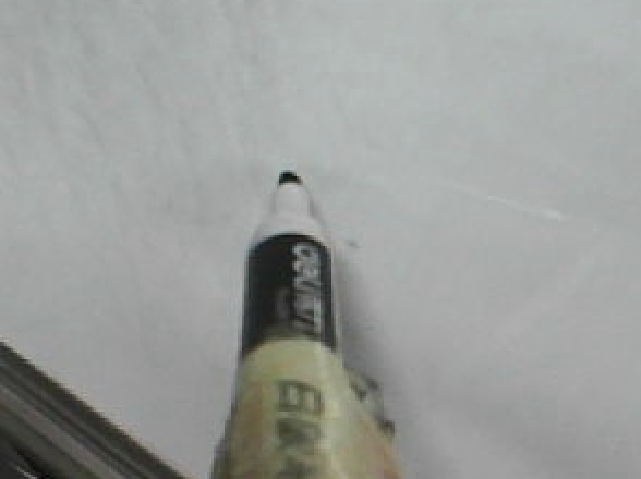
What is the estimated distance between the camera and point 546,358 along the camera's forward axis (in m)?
0.18

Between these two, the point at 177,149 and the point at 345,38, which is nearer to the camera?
the point at 345,38

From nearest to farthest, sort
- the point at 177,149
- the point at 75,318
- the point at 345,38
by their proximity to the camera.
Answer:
the point at 345,38
the point at 177,149
the point at 75,318

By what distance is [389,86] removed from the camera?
189mm

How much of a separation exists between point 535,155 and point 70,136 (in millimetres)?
100

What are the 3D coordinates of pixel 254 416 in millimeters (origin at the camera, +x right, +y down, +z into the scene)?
(-8, 22, 133)

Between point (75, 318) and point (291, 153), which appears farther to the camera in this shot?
point (75, 318)

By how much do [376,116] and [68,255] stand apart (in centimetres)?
8.1

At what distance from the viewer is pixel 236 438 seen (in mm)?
132

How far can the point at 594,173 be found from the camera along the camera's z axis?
175mm

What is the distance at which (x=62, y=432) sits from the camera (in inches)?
9.56

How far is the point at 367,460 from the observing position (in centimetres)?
13.6

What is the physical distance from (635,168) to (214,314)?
0.291 feet

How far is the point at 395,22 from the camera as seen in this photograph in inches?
7.32

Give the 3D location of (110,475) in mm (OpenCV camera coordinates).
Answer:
(-48, 54, 238)

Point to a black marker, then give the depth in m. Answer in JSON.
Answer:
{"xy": [293, 334], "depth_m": 0.147}

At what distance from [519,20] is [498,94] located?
12mm

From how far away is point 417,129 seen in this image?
0.19m
